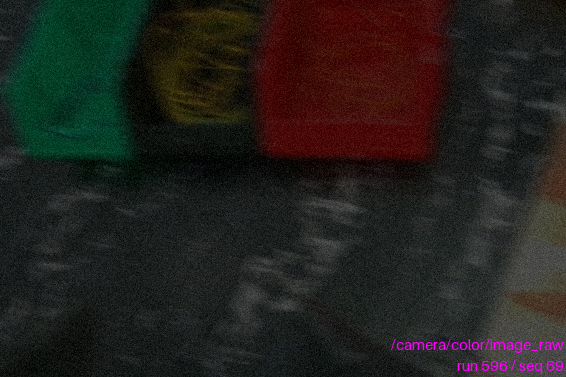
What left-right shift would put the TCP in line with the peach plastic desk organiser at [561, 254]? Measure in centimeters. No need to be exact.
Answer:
22 cm right
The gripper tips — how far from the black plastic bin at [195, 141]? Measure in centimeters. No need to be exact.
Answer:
30 cm
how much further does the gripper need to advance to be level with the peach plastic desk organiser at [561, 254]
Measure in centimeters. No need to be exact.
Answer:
12 cm
